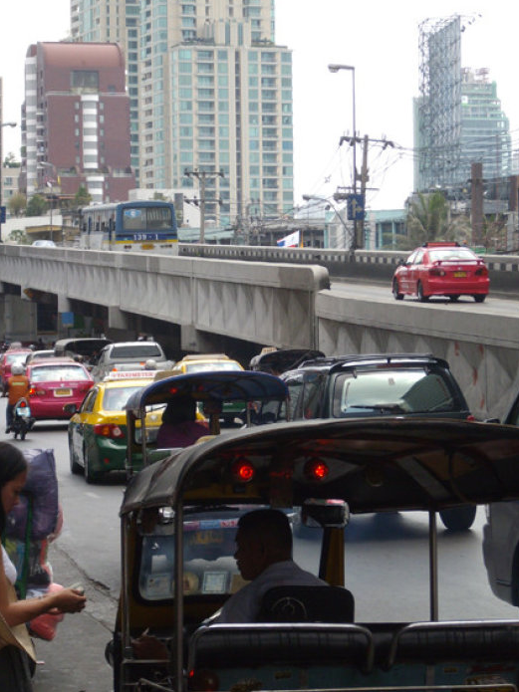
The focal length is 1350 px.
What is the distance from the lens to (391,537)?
19.4ft

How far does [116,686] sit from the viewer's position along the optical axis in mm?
5656

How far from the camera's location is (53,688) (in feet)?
26.2

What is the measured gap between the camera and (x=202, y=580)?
226 inches

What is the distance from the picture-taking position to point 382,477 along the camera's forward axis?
5305mm

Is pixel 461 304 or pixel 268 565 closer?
pixel 268 565

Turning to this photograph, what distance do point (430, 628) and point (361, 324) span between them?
26.1 metres

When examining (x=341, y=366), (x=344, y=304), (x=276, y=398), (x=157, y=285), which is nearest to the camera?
(x=276, y=398)

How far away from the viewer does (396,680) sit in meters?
4.37

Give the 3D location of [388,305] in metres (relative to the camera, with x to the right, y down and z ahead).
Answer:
(2.72, -0.86, 28.56)

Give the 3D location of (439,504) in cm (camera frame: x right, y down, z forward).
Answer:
(71, 63, 532)

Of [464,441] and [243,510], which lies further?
[243,510]

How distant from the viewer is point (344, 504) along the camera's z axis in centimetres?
533

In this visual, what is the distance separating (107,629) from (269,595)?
524 cm

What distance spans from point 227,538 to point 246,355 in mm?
47814

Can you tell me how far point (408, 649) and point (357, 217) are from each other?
54764 millimetres

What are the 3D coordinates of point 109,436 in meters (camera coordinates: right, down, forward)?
(-2.13, 1.28, 19.12)

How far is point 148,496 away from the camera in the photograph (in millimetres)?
4766

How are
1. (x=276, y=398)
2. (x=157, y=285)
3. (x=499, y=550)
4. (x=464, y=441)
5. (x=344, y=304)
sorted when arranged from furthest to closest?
(x=157, y=285) > (x=344, y=304) > (x=276, y=398) > (x=499, y=550) > (x=464, y=441)

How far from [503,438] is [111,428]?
48.8 feet

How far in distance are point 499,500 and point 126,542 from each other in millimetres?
1565

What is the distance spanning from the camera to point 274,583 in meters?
4.75

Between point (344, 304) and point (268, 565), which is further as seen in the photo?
point (344, 304)
